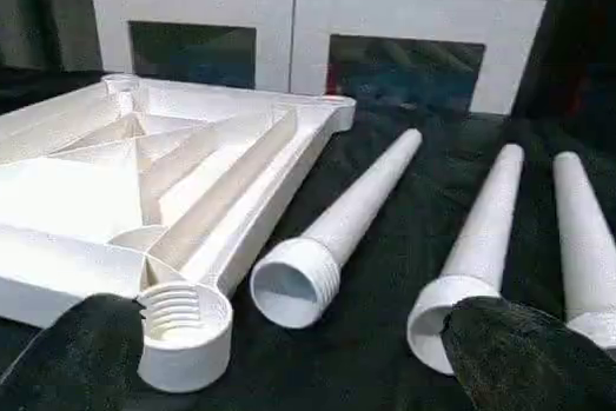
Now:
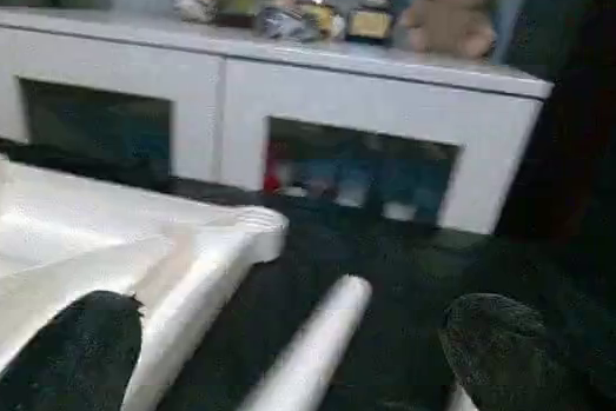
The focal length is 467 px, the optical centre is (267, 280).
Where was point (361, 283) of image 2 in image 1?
[415, 132]
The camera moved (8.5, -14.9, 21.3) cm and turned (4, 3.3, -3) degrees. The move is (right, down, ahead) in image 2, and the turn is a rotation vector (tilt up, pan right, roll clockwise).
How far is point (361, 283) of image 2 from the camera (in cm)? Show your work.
Match in image 1: (415, 132)
Lens distortion: small
Without the rotation = (415, 132) rotated by (-4, -3.3, 3) degrees = (390, 176)
Disparity in y = 176 − 283 = -107 px
Pixels from centre = 176 − 280 = -104 px
Depth = (focal length × move down − pixels from centre × move ahead) / disparity = (467 × (-14.9) − (-104) × 21.3) / (-107) = (-6958.3 − (-2215.2)) / (-107) = -4743.1 / (-107) = 44.3 cm
